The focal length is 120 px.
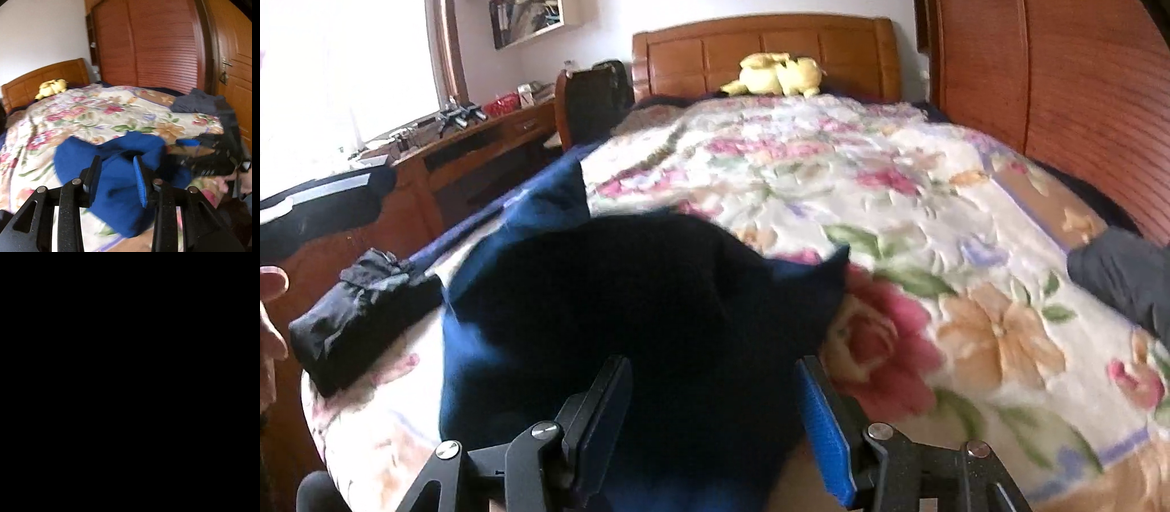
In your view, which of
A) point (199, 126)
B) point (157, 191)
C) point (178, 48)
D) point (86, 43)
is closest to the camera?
point (157, 191)

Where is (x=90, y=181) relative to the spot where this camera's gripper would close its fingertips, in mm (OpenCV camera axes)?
(-14, -1, -55)

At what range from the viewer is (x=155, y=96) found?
841mm

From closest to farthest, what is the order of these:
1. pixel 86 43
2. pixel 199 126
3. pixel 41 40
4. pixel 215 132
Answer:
pixel 215 132 < pixel 199 126 < pixel 41 40 < pixel 86 43

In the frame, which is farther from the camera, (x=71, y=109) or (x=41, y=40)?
(x=41, y=40)

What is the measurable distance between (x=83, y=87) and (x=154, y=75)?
1.015 meters

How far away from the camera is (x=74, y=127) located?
0.664 m

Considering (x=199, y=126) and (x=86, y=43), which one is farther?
(x=86, y=43)

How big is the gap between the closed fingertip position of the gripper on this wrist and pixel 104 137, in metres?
0.430

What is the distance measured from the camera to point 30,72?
119.2cm

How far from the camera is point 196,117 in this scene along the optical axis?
588 millimetres

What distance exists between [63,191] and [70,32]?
7.328ft

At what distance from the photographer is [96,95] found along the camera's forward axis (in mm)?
1185

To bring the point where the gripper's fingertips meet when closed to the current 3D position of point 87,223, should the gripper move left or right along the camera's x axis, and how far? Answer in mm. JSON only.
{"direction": "left", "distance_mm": 84}

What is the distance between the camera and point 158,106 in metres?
0.763

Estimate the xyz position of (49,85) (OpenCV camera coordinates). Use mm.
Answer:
(-986, -549, 1271)

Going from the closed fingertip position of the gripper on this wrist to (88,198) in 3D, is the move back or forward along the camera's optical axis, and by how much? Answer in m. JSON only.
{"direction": "back", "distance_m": 0.068}

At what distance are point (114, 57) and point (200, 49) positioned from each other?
40.84 inches

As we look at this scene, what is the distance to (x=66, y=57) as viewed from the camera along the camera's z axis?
59.71 inches

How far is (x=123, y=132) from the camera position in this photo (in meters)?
0.569

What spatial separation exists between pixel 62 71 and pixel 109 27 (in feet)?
3.162

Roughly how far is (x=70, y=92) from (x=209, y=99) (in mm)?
1487

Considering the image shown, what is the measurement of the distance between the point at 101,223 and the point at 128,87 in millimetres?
988

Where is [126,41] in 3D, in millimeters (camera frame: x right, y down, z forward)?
(19, -923, 1075)

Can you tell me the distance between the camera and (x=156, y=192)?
68 mm

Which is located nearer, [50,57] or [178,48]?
[178,48]

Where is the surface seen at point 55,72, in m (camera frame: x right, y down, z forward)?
(-1.035, -0.820, 1.446)
